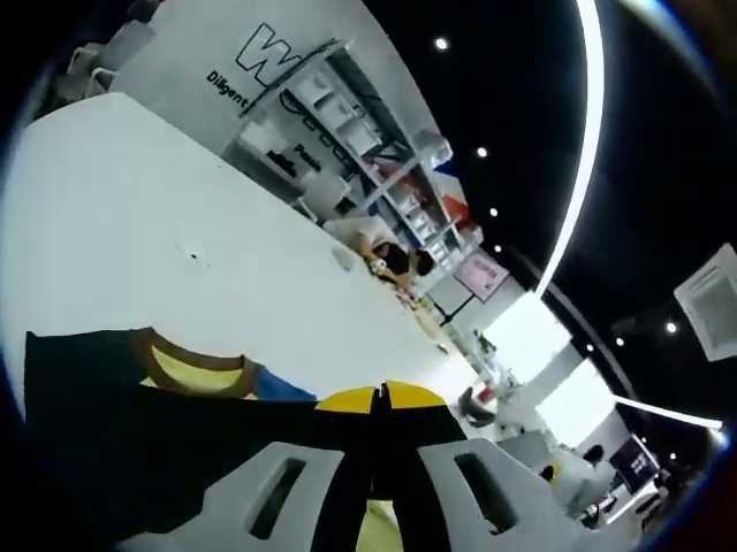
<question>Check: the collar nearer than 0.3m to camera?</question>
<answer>Yes.</answer>
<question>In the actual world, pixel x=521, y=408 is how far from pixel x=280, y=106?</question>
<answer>6.84m.</answer>
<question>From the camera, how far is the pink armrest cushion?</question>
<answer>Can't see any pink armrest cushion.</answer>
